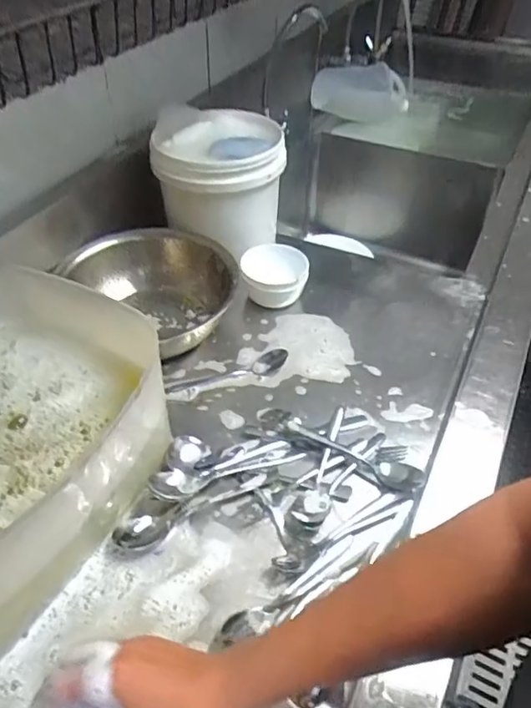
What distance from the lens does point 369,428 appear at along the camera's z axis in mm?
742

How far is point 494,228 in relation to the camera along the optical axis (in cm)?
113.8

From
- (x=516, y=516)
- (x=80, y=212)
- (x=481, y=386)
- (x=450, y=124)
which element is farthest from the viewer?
(x=450, y=124)

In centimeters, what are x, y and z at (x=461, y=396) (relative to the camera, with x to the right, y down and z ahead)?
(26.2, 5.8, 75.8)

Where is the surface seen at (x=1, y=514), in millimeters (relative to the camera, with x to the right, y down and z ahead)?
(-253, 154, 542)

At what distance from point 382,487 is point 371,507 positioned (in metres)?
0.032

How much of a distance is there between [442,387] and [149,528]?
44.0 cm

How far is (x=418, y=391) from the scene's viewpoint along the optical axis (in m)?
0.797

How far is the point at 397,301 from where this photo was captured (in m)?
0.926

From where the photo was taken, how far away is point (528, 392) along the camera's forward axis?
2018 millimetres

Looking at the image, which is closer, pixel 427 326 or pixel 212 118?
pixel 427 326

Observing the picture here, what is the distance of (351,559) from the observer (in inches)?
23.83

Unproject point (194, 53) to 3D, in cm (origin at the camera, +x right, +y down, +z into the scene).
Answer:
(-14.2, -60.6, 114.3)

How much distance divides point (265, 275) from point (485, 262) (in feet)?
1.419

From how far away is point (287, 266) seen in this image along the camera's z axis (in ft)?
3.000

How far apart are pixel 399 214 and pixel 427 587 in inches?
54.66

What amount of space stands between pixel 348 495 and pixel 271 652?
0.923 feet

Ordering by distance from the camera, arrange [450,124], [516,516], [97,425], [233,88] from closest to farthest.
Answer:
1. [516,516]
2. [97,425]
3. [233,88]
4. [450,124]

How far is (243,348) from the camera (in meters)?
0.852

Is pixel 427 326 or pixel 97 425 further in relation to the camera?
pixel 427 326

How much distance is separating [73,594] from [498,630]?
1.365ft

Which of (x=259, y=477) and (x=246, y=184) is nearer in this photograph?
(x=259, y=477)

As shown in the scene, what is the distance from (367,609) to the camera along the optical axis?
393 millimetres
